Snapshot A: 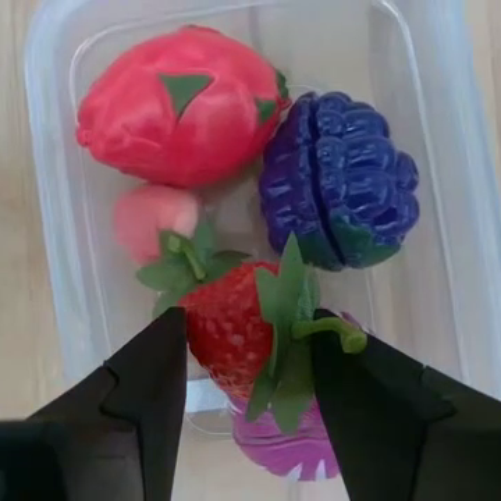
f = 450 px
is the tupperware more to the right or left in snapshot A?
right
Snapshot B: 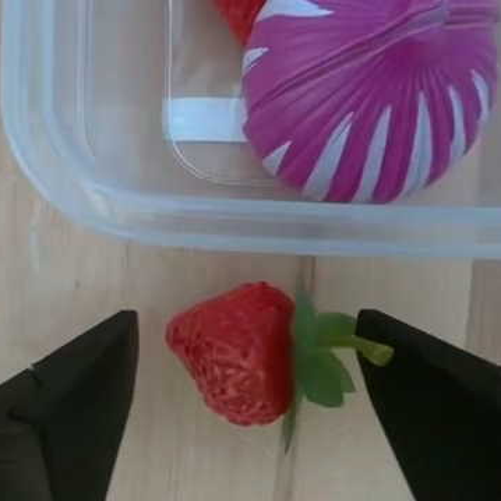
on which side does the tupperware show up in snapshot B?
left
